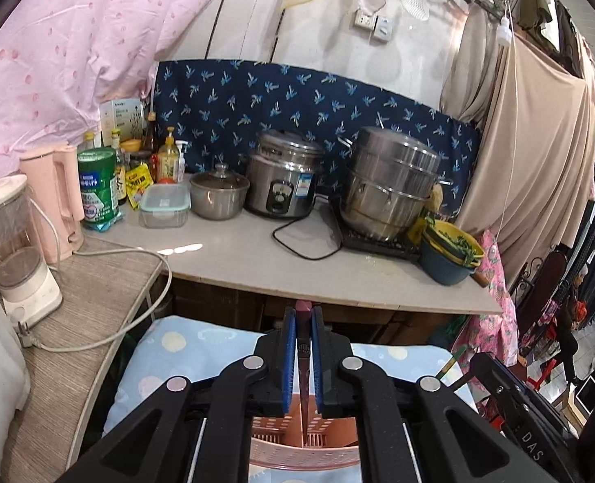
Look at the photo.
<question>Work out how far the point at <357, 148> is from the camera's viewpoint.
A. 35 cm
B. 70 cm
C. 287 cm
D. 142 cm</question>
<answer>B. 70 cm</answer>
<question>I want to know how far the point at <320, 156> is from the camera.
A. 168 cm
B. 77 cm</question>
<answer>B. 77 cm</answer>
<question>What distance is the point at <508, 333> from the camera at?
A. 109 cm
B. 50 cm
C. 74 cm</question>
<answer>C. 74 cm</answer>
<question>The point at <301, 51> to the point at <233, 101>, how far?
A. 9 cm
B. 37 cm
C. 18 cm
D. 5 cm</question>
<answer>B. 37 cm</answer>
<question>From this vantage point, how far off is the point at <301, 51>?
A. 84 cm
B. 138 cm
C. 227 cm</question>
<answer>A. 84 cm</answer>
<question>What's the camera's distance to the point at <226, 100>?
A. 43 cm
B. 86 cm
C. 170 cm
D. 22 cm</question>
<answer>B. 86 cm</answer>
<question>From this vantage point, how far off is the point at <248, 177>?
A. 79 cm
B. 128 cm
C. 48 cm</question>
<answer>A. 79 cm</answer>
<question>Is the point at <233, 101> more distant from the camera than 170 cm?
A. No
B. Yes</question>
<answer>A. No</answer>
